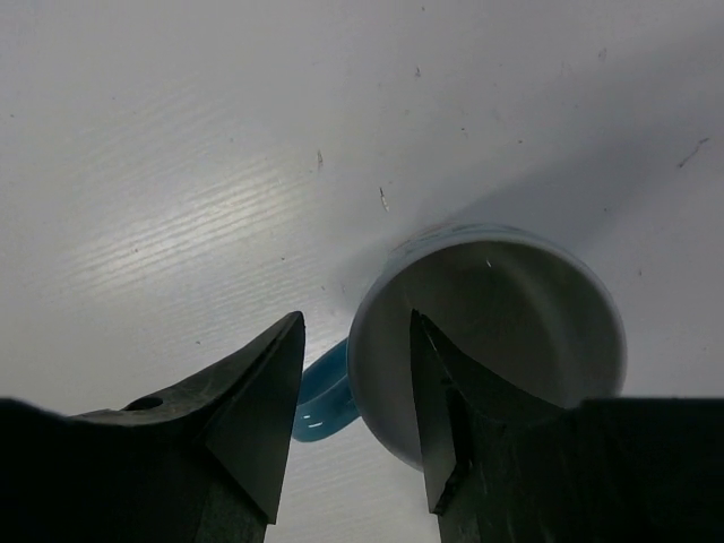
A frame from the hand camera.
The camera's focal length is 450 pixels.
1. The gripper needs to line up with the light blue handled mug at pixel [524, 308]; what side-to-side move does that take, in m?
0.072 m to the right
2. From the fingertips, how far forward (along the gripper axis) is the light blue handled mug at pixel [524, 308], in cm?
3.1 cm
